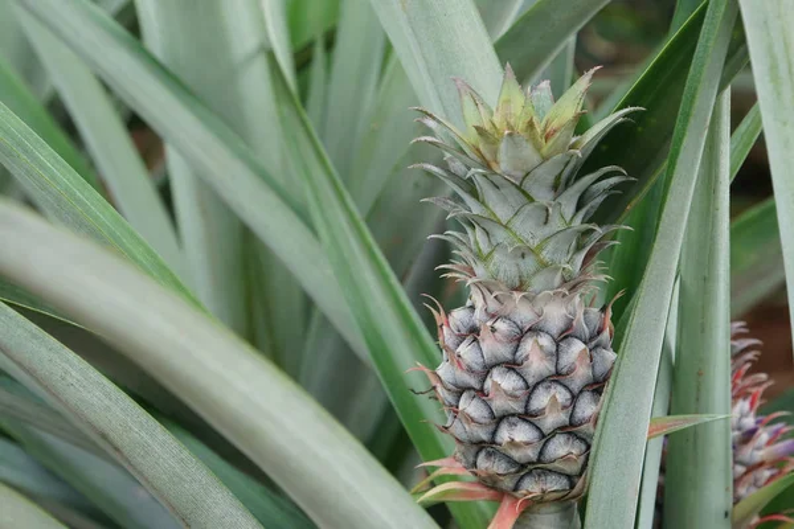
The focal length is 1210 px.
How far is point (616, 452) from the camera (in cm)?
55.5
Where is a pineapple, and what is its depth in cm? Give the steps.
Pixel: (523, 288)
Edges: (507, 66), (527, 503)
Apparent size = sqrt((527 - 507)^2 + (503 - 66)^2) = 437 px
Real size: about 21.4 cm
Distance = focal length * real size / apparent size = 1210 * 21.4 / 437 = 59.3 cm
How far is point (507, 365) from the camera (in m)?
0.597
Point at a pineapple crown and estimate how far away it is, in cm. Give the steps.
Pixel: (523, 187)
Edges: (510, 68), (536, 292)
Apparent size = sqrt((536 - 510)^2 + (292 - 68)^2) = 226 px
Real size: about 10.9 cm
Distance = focal length * real size / apparent size = 1210 * 10.9 / 226 = 58.4 cm
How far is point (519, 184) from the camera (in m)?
0.577
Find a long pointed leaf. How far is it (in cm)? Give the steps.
Pixel: (704, 348)
Edges: (696, 523), (728, 90)
Apparent size = sqrt((728 - 696)^2 + (523 - 90)^2) = 434 px
Real size: about 22.2 cm
Distance = focal length * real size / apparent size = 1210 * 22.2 / 434 = 61.9 cm
